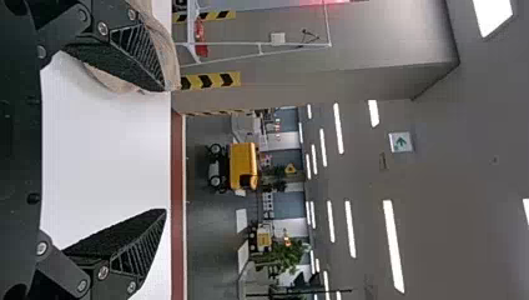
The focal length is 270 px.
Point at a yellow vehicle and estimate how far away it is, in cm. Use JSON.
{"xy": [243, 156], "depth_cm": 431.0}
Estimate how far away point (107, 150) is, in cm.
44.4
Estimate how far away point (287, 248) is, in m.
8.991
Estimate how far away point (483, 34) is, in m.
1.981
